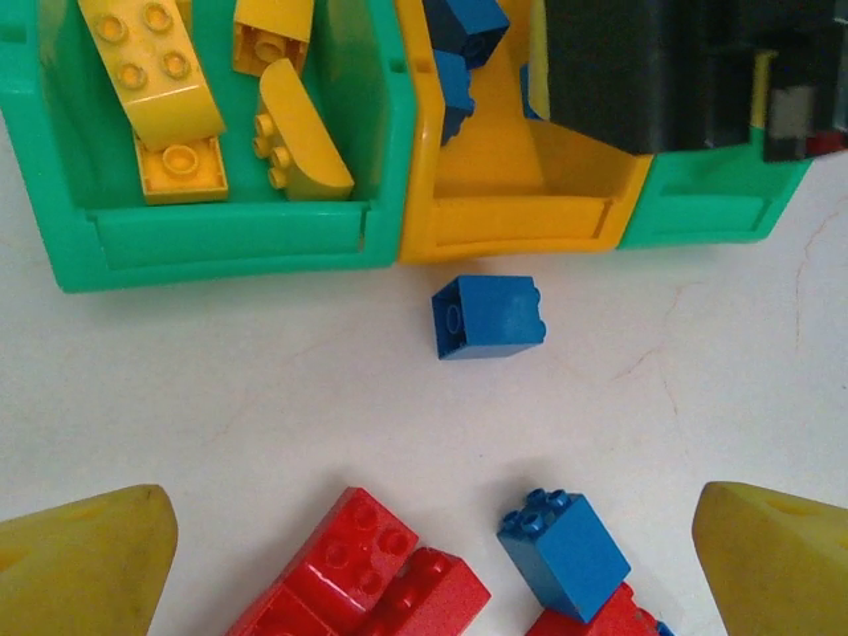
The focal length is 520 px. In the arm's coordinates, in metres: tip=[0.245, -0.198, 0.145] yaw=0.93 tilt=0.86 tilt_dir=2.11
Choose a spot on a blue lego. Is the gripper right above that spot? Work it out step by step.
Blue lego: pixel (563, 554)
Going straight down, the gripper lands at: (304, 502)
Offset right in the picture ≈ 0.098 m
Offset up in the picture ≈ -0.021 m
Picture right, in the arm's axes = (cos(yaw), sin(yaw)) = (cos(0.93), sin(0.93)) = (0.598, 0.802)
Picture up, in the arm's axes = (-sin(yaw), cos(yaw)) = (-0.802, 0.598)
Move = offset right × picture right + offset up × picture up = 0.098 × (0.598, 0.802) + (-0.021) × (-0.802, 0.598) = (0.075, 0.066) m
Target = tip + move = (0.245, -0.198) + (0.075, 0.066) = (0.320, -0.132) m
Distance to move = √(0.075² + 0.066²) = 0.100 m
Lined up (within 0.02 m)? 0.100 ≥ 0.02, so no
